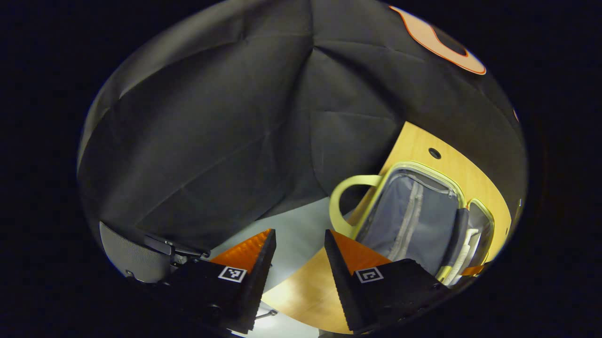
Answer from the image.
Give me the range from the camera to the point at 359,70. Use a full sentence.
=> Relative to the camera, the point at 359,70 sits at a depth of 420 millimetres.
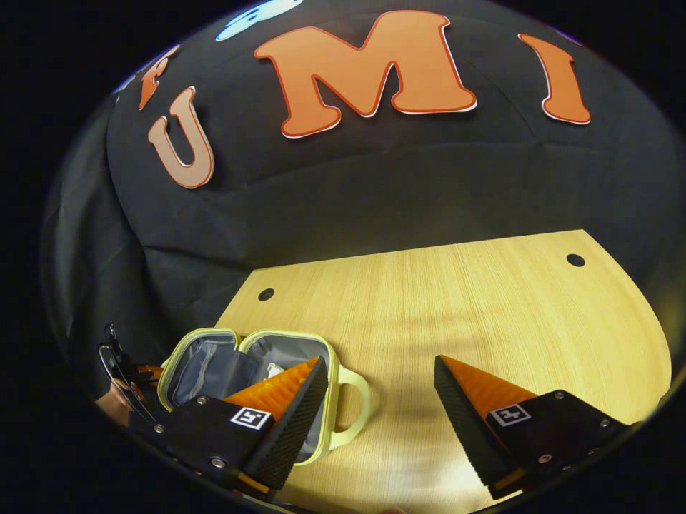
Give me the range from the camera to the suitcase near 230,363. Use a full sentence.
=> Relative to the camera, the suitcase near 230,363 sits at a depth of 395 millimetres.
